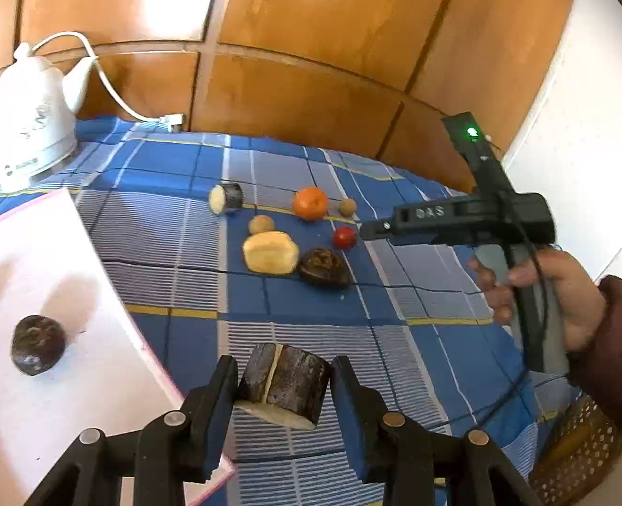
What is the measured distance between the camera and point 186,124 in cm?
45.9

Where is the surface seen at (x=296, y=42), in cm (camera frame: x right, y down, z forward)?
(-1.4, -36.5, 40.4)

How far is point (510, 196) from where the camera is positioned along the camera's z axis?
170 mm

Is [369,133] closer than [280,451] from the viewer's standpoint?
No

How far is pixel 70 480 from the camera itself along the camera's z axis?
33 mm

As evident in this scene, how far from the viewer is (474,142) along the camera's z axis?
7.46 inches

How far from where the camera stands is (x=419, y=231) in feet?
0.687

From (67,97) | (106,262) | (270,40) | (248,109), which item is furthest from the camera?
(248,109)

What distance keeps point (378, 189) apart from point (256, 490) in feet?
1.511

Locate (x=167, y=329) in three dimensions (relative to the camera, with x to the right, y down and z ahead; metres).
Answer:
(-0.103, 0.054, 0.186)

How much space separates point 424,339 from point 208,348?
205 mm

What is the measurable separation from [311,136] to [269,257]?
37.3 cm

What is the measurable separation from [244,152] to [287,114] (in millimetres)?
138

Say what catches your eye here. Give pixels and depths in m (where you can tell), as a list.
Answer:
- dark round fruit (38, 344): 0.111 m
- wicker basket (577, 453)
- white kettle (25, 117)

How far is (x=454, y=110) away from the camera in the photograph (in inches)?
21.63

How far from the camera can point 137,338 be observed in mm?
146

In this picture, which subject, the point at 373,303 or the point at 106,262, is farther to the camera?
the point at 373,303

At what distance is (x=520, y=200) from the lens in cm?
16.4
